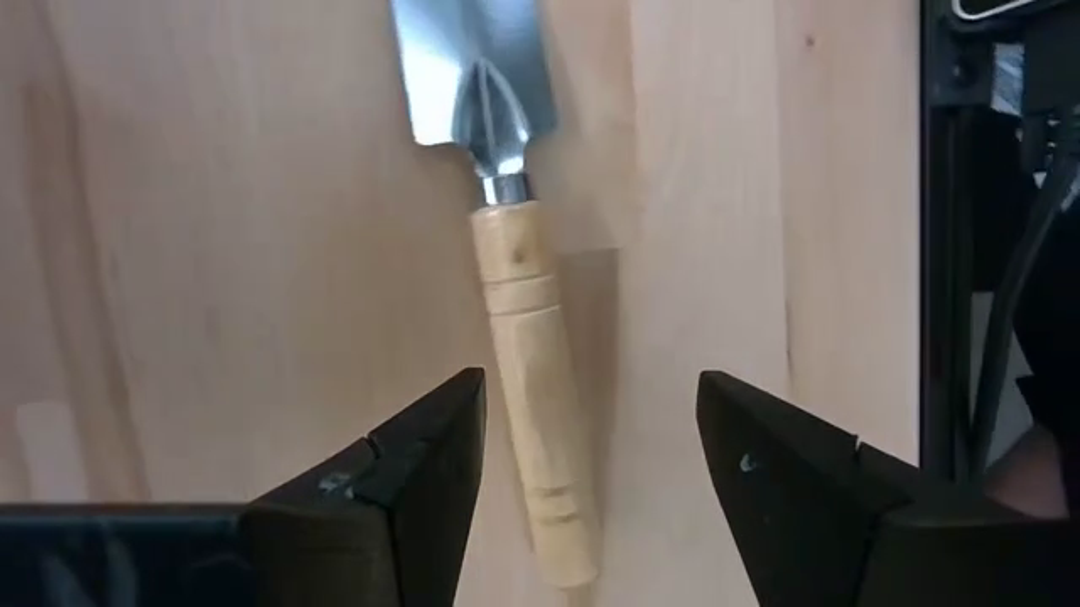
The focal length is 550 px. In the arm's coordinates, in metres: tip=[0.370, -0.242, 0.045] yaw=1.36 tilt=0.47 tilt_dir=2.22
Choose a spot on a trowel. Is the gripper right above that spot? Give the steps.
Trowel: pixel (508, 253)
Going straight down, the gripper lands at: (548, 385)
Offset right in the picture: about -0.011 m
Offset up in the picture: about 0.031 m
Picture right, in the arm's axes = (cos(yaw), sin(yaw)) = (cos(1.36), sin(1.36)) = (0.209, 0.978)
Picture up, in the arm's axes = (-sin(yaw), cos(yaw)) = (-0.978, 0.209)
Move = offset right * picture right + offset up * picture up = -0.011 * (0.209, 0.978) + 0.031 * (-0.978, 0.209) = (-0.033, -0.004) m
Goal = tip + move = (0.370, -0.242) + (-0.033, -0.004) = (0.337, -0.246) m
Length of the move = sqrt((-0.033)^2 + (-0.004)^2) = 0.033 m
Lined up (within 0.02 m)? 0.033 >= 0.02, so no
